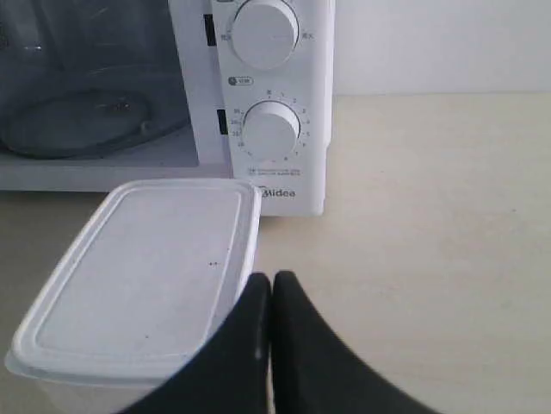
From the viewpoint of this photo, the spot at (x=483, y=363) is 29 centimeters away.
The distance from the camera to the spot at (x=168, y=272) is 29 centimeters.
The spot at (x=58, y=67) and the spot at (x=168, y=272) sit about 48 centimeters from each other.
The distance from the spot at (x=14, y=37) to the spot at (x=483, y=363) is 66 centimeters.
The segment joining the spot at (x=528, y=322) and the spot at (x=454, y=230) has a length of 10 centimeters.
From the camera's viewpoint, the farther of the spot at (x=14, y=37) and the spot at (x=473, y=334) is the spot at (x=14, y=37).
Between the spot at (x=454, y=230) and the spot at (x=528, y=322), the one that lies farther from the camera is the spot at (x=454, y=230).
